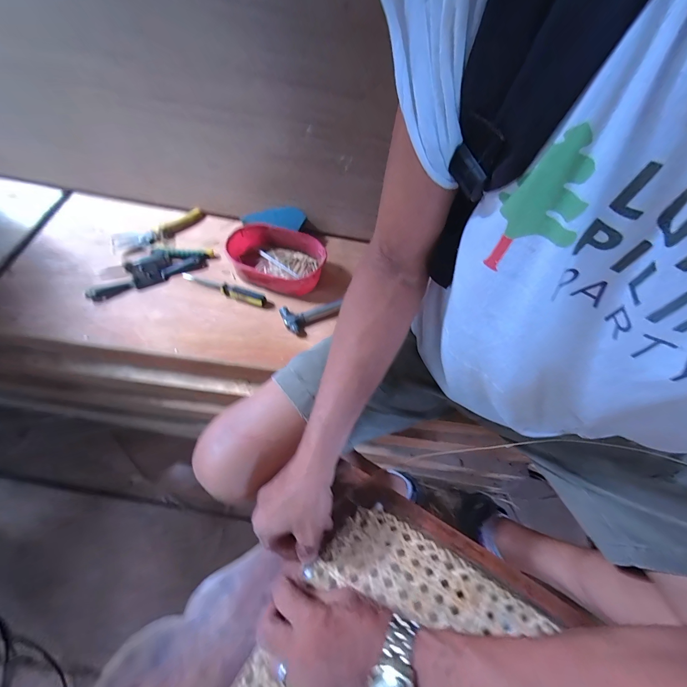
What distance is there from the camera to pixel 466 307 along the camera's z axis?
0.257 meters

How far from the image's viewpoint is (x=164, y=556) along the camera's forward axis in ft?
2.067

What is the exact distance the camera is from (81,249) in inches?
24.27

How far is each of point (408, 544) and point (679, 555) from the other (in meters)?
0.293

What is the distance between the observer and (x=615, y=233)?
0.164 metres

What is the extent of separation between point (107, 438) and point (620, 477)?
0.954m

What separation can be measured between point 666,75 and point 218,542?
0.841 metres

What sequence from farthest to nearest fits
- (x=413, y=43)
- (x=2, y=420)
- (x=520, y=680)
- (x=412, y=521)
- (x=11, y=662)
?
(x=2, y=420) → (x=11, y=662) → (x=412, y=521) → (x=520, y=680) → (x=413, y=43)

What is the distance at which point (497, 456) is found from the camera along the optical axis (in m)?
0.683

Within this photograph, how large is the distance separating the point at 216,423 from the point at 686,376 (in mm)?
411

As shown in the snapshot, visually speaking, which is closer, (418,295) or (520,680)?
(520,680)

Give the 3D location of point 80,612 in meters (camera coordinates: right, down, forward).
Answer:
(-0.486, 0.497, 0.572)

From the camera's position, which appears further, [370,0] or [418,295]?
[370,0]

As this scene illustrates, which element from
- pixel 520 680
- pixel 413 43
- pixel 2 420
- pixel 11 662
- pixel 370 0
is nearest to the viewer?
pixel 413 43

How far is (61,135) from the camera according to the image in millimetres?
688

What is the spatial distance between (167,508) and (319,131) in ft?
2.695

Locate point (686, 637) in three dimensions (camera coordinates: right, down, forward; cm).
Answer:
(22.3, 19.1, 20.2)

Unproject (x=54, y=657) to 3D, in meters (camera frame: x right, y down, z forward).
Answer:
(-0.507, 0.550, 0.543)

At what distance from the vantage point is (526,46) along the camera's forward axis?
140 millimetres

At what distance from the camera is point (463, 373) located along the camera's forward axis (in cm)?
33.5

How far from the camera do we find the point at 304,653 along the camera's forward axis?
267 mm

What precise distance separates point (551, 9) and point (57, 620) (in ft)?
3.231

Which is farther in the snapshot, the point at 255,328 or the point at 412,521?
the point at 255,328
